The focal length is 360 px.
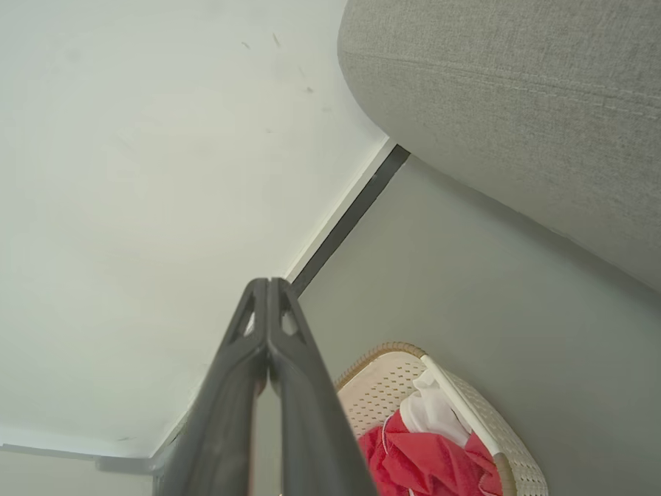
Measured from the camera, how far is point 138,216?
623 millimetres

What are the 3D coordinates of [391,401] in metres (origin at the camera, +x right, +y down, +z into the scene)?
(0.084, 0.213, 0.500)

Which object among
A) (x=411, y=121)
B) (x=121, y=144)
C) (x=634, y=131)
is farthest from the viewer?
(x=121, y=144)

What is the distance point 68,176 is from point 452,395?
63.5cm

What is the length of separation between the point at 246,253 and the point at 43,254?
1.226 feet

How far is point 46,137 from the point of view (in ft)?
1.688

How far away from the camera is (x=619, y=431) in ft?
1.225

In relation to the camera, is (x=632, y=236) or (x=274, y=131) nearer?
(x=632, y=236)

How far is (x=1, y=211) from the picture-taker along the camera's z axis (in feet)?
1.764

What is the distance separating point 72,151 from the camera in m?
0.537

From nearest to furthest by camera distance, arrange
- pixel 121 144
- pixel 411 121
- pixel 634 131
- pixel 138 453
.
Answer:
1. pixel 634 131
2. pixel 411 121
3. pixel 121 144
4. pixel 138 453

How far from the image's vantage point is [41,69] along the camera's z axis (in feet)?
1.551

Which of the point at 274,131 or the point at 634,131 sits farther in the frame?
the point at 274,131

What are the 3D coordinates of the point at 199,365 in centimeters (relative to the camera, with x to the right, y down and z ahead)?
(-32.5, 29.1, 85.3)

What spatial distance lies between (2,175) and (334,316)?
0.633 metres

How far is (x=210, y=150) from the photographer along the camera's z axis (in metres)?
0.611

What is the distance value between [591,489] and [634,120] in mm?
374

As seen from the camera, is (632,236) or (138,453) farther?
(138,453)

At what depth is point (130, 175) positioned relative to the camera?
585 millimetres

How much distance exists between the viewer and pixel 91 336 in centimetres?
71.8

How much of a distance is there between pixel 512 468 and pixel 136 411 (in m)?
0.904

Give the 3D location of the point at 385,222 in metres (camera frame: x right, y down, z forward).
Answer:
(0.107, -0.050, 0.740)

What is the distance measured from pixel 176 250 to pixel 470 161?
21.34 inches
